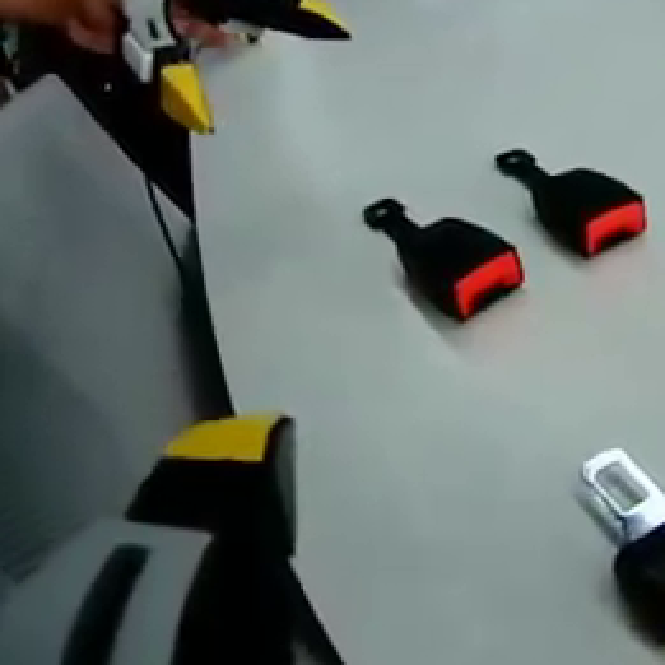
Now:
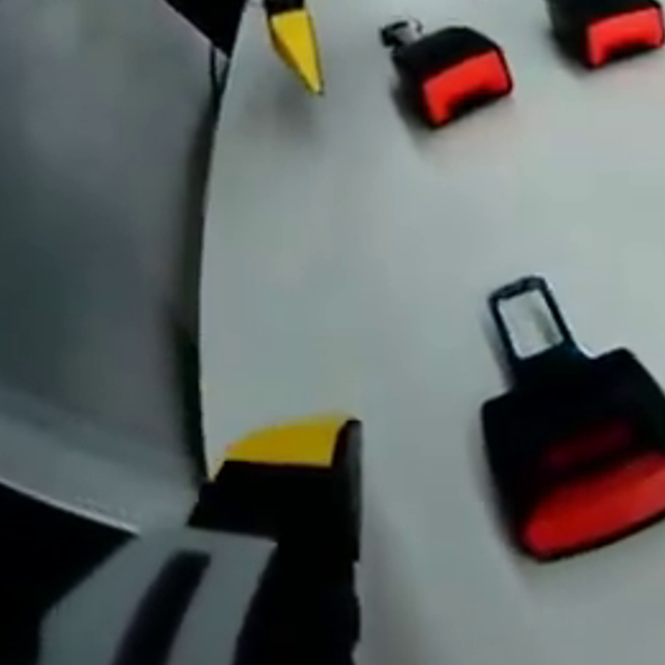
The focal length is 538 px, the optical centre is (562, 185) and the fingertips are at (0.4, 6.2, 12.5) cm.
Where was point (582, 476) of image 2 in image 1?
out of view
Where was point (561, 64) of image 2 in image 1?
[556, 252]
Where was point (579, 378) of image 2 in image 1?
out of view
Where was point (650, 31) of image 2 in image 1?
[633, 221]
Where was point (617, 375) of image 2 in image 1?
out of view
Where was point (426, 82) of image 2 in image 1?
[455, 283]
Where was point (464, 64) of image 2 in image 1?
[486, 265]
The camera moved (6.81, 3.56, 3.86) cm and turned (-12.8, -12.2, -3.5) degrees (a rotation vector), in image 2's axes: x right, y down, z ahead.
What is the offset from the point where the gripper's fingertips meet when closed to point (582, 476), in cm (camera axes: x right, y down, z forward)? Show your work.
Same point in image 1: out of view, so can't triangulate
Estimated depth ≈ 11.2 cm
Right of the camera ≈ 0.5 cm
Down from the camera ≈ 6.8 cm
From the fingertips = (right, down, depth) − fingertips = (0.5, 6.8, 11.2) − (0.4, 6.2, 12.5) = (0.1, 0.6, -1.3) cm
Between the fingers? yes
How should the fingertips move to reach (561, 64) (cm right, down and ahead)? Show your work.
Same point in image 1: (556, 252)
Lens distortion: small
Without the rotation = (556, 252) rotated by (12.8, 12.2, 3.5) degrees = (672, 134)
Parallax in x = 672 − 561 = 111 px
Pixels from centre = 672 − 562 = 110 px
Depth = (focal length × move right − pixels from centre × move ahead) ÷ parallax = (538 × 6.81 − 110 × 3.86) ÷ 111 = (3663.78 − 424.6) ÷ 111 = 3239.18 ÷ 111 = 29.2 cm
Right of the camera = (x − centre x) × depth ÷ focal length = (561 − 562) × 29.2 ÷ 538 = -0.1 cm
Down from the camera = (y − centre y) × depth ÷ focal length = (64 − 185) × 29.2 ÷ 538 = -6.6 cm
From the fingertips = (right, down, depth) − fingertips = (-0.1, -6.6, 29.2) − (0.4, 6.2, 12.5) = (-0.5, -12.8, 16.7) cm
Between the fingers? no
